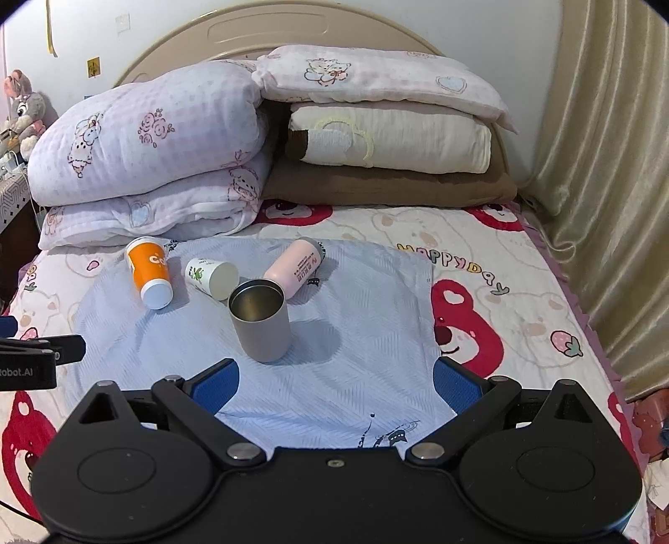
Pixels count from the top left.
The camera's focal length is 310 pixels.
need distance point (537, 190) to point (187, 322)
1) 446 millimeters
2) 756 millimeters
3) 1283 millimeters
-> 3) 1283 millimeters
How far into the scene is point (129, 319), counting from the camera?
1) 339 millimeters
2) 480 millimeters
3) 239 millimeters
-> 2) 480 millimeters
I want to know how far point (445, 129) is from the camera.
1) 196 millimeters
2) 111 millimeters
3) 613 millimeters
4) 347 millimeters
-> 3) 613 millimeters
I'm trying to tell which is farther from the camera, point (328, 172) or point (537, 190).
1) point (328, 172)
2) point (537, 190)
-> 2) point (537, 190)
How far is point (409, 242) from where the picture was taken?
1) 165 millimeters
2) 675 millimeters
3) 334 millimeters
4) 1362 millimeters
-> 2) 675 millimeters
